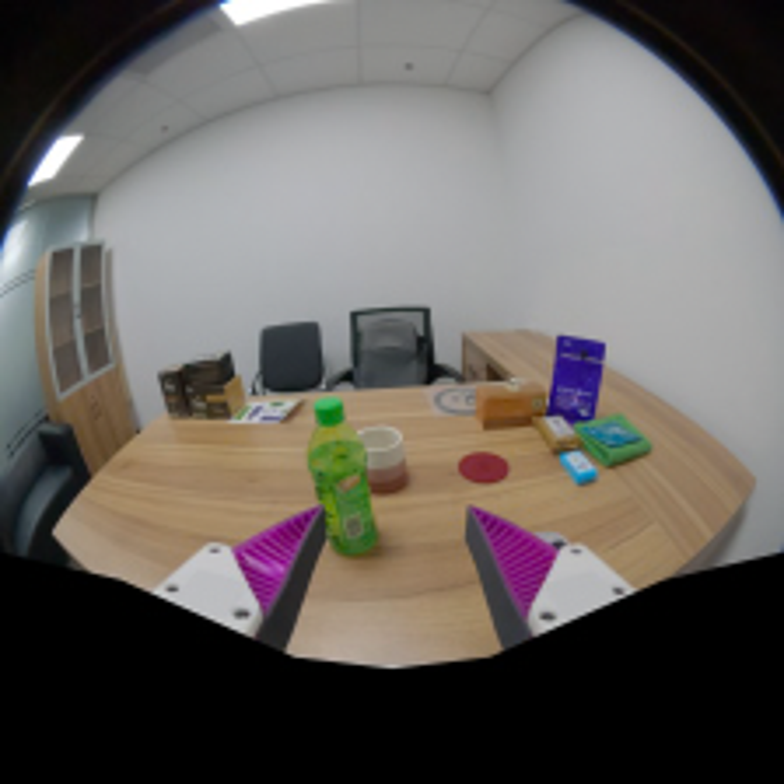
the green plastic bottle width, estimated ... 0.05 meters.
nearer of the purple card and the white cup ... The white cup.
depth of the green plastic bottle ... 0.29 meters.
